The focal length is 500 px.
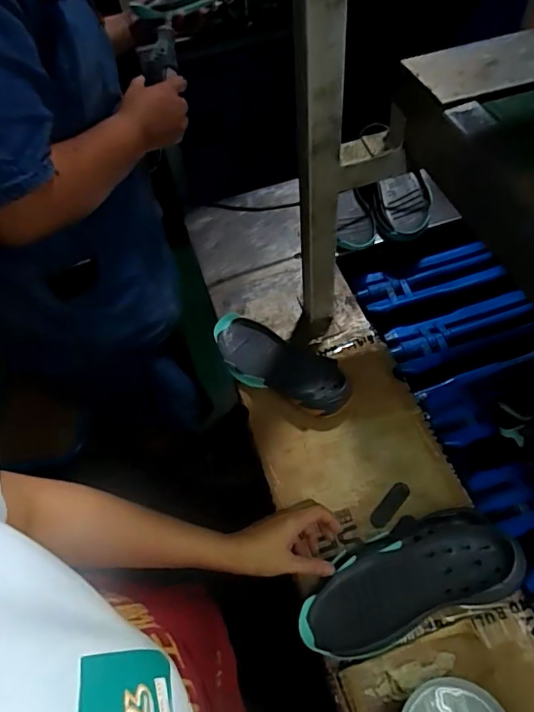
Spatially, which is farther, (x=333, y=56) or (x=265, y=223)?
(x=265, y=223)

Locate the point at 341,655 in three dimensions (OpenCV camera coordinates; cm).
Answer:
(8.1, 32.4, 53.9)

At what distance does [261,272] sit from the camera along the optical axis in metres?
0.930

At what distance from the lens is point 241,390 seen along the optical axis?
2.565 feet

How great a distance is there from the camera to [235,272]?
93.4 centimetres

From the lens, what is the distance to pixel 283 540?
0.529 metres

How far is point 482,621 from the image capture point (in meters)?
0.576

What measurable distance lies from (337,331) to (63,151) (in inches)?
18.50

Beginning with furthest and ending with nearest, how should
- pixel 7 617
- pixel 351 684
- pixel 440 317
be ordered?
pixel 440 317, pixel 351 684, pixel 7 617

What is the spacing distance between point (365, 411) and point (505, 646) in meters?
0.333

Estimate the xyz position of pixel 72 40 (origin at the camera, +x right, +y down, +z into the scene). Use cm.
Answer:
(-23.1, -37.4, 61.4)

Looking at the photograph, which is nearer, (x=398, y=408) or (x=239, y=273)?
(x=398, y=408)

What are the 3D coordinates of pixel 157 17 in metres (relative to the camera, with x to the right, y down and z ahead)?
(-0.170, -0.531, 0.808)

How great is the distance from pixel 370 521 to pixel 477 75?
532 millimetres

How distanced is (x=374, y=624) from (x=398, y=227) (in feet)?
2.156

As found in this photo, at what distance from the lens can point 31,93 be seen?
0.535 m

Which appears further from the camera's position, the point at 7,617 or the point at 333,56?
the point at 333,56

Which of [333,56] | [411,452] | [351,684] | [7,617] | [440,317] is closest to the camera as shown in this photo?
[7,617]

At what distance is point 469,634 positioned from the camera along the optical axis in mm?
567

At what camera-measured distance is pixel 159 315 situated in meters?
0.877

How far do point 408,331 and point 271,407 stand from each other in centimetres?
30.0

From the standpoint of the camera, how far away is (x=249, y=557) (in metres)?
0.517

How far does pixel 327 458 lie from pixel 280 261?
0.395 m
